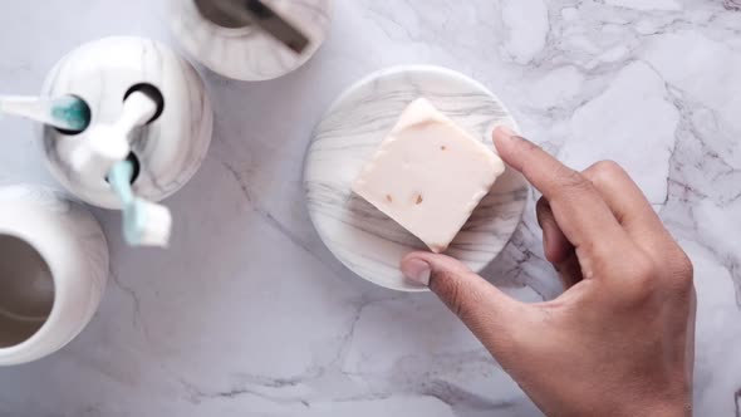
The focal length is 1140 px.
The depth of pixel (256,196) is 594 mm.
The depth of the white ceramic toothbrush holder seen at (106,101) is 499 mm.
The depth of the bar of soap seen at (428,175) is 548 mm.
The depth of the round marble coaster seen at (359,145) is 571 mm.
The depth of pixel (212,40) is 512 mm.
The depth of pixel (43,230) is 516 mm.
